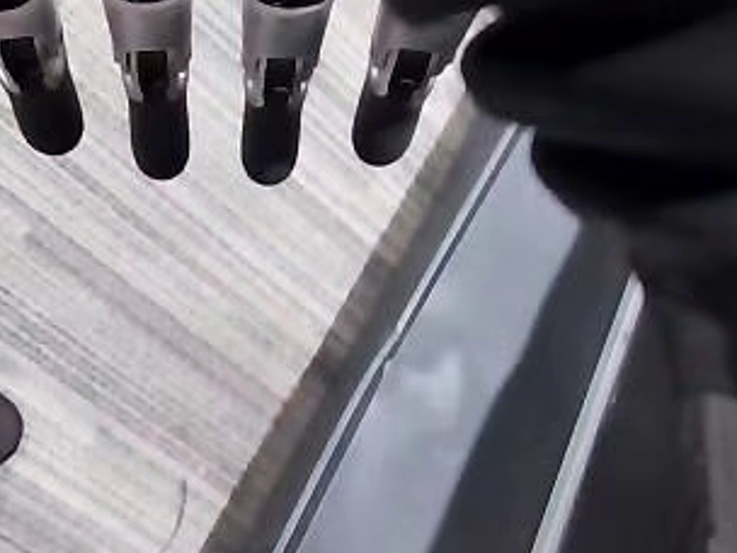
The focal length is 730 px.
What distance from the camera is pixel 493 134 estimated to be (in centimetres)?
70.8

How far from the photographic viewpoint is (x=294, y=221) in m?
0.670

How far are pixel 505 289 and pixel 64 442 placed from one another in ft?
1.205

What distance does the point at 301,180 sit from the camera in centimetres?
68.3

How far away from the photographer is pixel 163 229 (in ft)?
1.955

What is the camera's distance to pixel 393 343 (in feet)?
1.805

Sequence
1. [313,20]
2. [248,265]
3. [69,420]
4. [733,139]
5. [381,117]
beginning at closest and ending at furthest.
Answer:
[733,139], [313,20], [381,117], [69,420], [248,265]

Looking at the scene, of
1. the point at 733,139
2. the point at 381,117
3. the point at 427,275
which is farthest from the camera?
the point at 427,275

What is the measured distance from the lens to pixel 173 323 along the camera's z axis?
23.01 inches

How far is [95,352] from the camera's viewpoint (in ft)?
1.782

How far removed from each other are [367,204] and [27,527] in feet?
1.370

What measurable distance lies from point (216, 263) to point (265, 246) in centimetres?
5.1

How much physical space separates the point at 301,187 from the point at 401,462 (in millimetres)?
278

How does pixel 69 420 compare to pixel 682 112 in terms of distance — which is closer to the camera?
pixel 682 112

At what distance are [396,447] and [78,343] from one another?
252 millimetres

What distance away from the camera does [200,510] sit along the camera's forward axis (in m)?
0.564

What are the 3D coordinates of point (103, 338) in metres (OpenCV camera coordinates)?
(-0.207, 0.047, 0.549)

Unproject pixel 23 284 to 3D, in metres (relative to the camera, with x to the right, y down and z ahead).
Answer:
(-0.259, 0.005, 0.522)

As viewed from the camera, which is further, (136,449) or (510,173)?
(510,173)

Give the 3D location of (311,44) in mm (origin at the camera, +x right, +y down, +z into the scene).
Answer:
(-11, -44, 145)

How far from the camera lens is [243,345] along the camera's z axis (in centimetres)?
61.8

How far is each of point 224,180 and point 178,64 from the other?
496mm

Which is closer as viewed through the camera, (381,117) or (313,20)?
(313,20)
